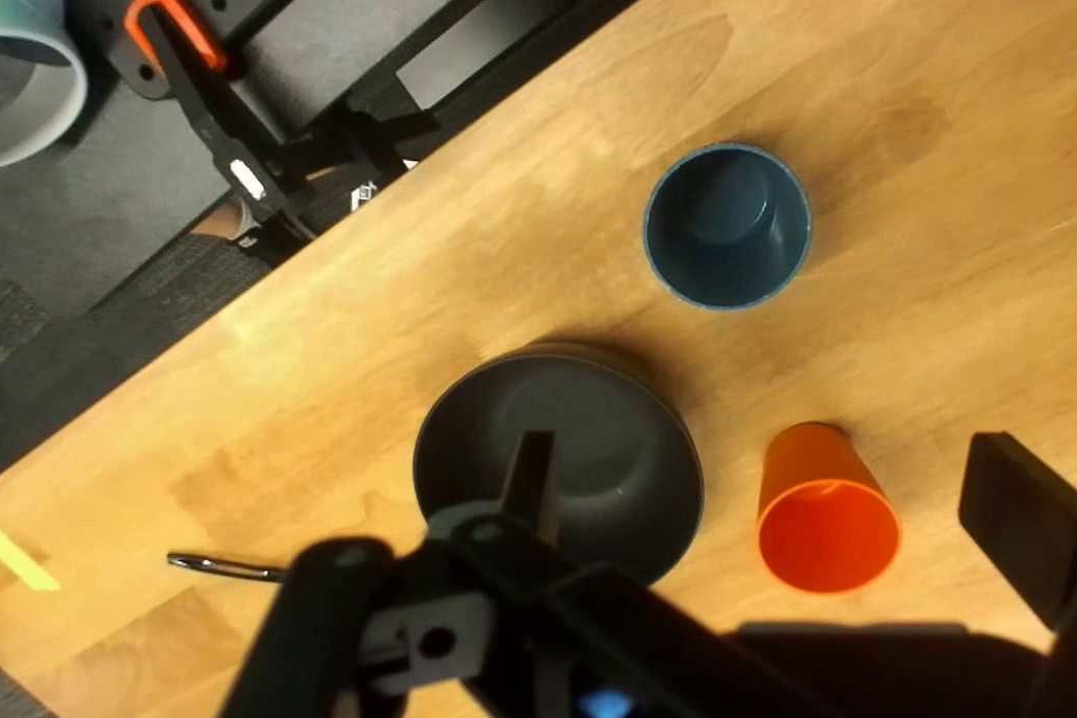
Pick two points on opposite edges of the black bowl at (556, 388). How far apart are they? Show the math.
Real span ~ 16.2 cm
Edge pixels: (431, 409), (702, 490)
Span in pixels = sqrt((702 - 431)**2 + (490 - 409)**2) = 283 px
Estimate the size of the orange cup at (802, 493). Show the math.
Real span ~ 9.6 cm
Edge pixels: (771, 443), (859, 586)
Span in pixels = sqrt((859 - 771)**2 + (586 - 443)**2) = 168 px
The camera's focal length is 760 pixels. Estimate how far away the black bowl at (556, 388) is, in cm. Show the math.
Distance from the camera = focal length * real span / span in pixels = 760 * 16.2 / 283 = 43.5 cm
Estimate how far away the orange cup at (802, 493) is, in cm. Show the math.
Distance from the camera = focal length * real span / span in pixels = 760 * 9.6 / 168 = 43.4 cm
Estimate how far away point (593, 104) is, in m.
0.411
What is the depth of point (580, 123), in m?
0.416
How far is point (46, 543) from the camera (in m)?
0.589
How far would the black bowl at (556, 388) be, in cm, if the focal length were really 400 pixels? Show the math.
Distance from the camera = focal length * real span / span in pixels = 400 * 16.2 / 283 = 22.9 cm
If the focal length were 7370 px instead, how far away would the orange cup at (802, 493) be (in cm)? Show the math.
Distance from the camera = focal length * real span / span in pixels = 7370 * 9.6 / 168 = 421.1 cm
